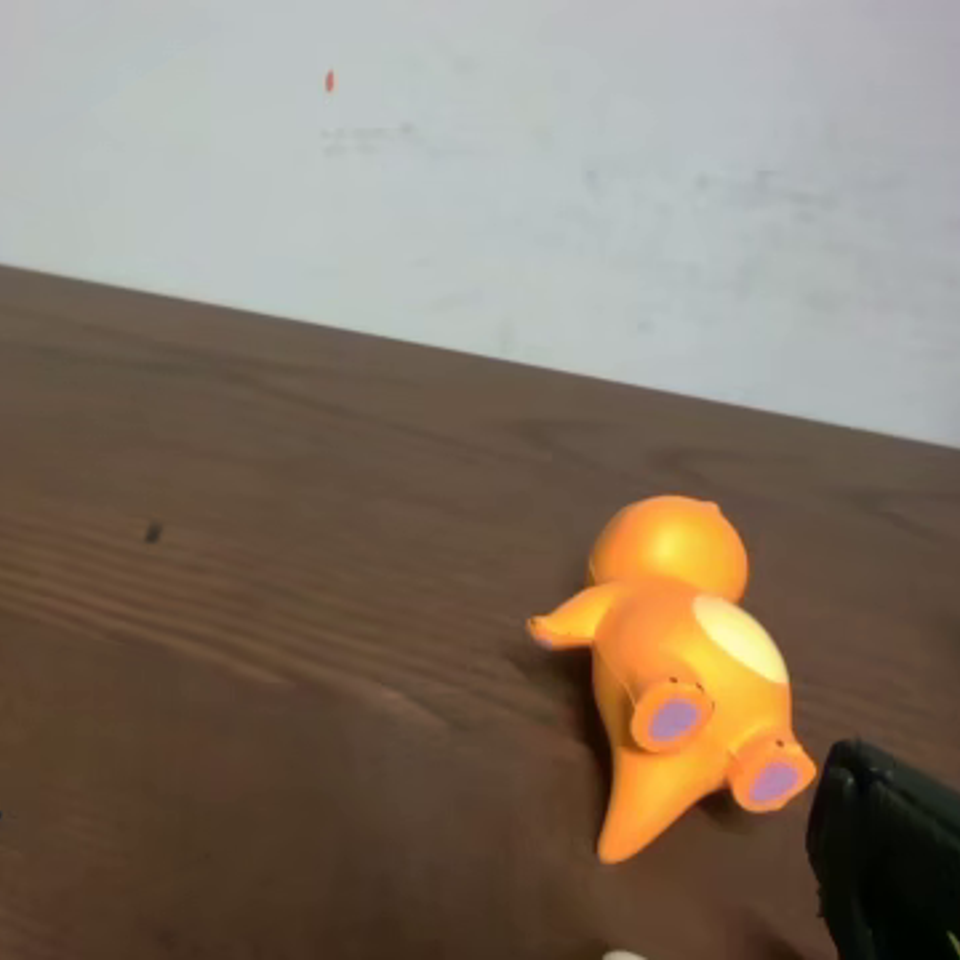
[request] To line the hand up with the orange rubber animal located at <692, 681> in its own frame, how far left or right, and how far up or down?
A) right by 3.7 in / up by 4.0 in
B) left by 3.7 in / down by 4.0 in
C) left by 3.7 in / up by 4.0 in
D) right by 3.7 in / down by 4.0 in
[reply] D
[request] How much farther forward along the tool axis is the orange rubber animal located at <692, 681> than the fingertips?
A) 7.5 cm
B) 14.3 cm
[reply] B
